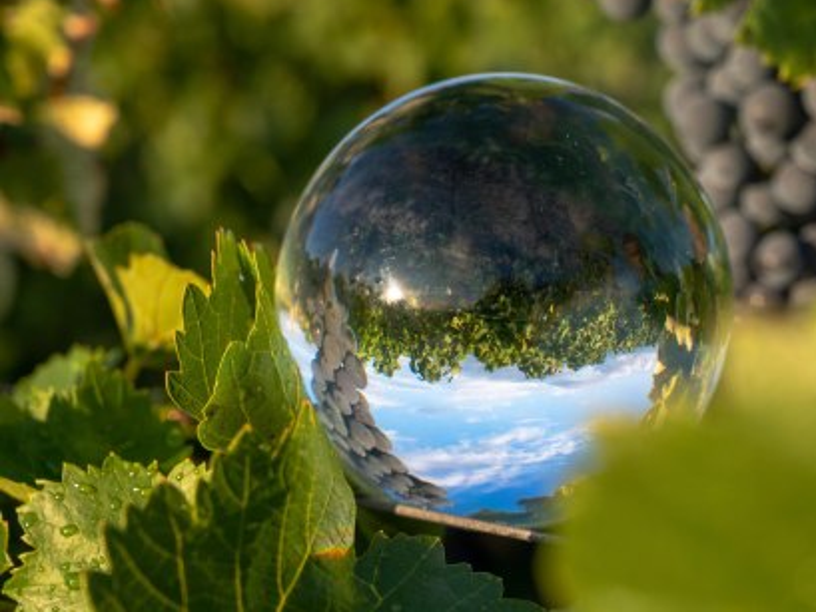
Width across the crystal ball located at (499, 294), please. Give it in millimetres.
74
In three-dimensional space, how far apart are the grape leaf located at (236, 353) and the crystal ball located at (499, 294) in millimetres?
50
